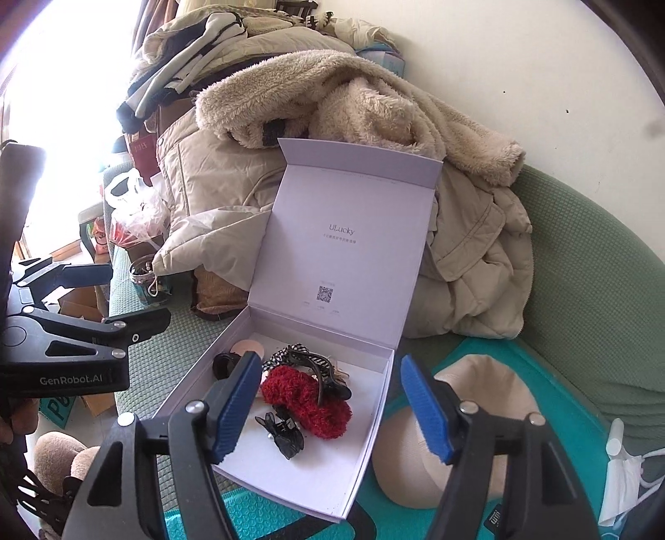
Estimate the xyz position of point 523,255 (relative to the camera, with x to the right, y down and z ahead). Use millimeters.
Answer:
(386, -63, 402)

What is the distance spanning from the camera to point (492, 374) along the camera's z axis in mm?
297

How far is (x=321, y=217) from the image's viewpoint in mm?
349

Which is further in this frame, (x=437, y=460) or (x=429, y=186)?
(x=429, y=186)

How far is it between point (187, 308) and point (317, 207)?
29.8cm

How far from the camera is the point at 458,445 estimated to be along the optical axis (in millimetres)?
62

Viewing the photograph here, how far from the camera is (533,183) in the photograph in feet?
1.139

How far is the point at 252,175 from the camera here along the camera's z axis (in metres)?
0.362

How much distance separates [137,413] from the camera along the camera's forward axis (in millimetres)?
247

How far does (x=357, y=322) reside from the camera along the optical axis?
335mm

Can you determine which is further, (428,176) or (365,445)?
(428,176)

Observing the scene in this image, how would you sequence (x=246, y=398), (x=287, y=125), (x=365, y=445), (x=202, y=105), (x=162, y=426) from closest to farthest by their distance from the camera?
(x=162, y=426), (x=246, y=398), (x=365, y=445), (x=202, y=105), (x=287, y=125)

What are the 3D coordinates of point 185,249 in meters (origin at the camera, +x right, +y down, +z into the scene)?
(-0.202, -0.053, 0.313)

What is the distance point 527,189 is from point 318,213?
0.410 meters

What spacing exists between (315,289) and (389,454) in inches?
9.11

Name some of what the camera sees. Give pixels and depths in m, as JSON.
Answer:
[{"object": "beige hat", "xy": [489, 386], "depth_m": 0.293}]

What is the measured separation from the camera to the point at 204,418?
0.070 m

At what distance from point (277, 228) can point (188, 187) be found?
186mm
